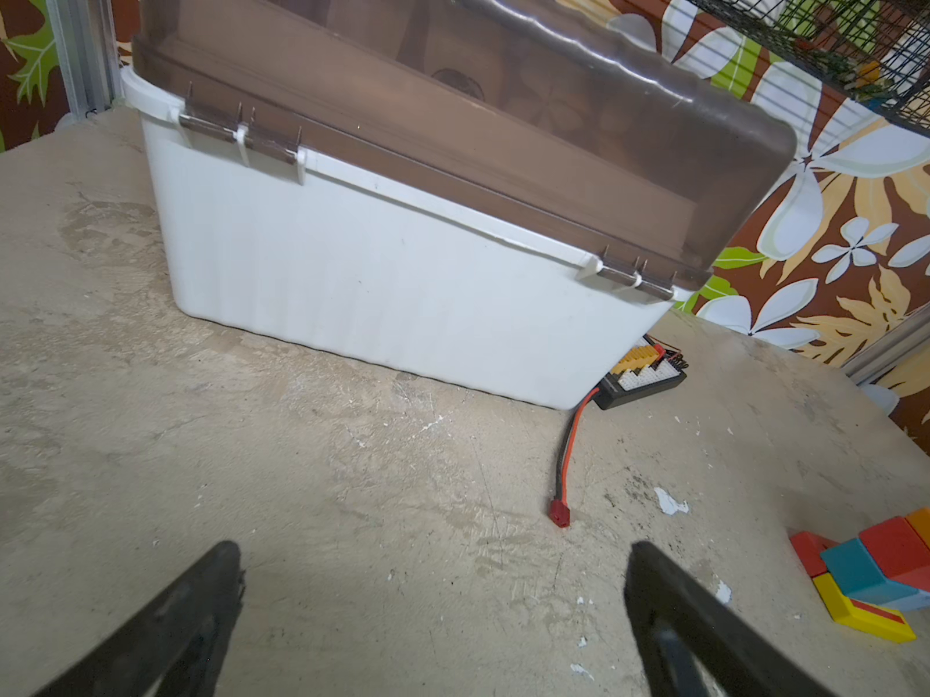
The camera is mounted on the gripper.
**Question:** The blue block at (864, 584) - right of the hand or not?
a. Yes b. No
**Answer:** a

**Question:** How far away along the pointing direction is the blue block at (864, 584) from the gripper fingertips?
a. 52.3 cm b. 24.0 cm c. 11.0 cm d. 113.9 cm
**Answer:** c

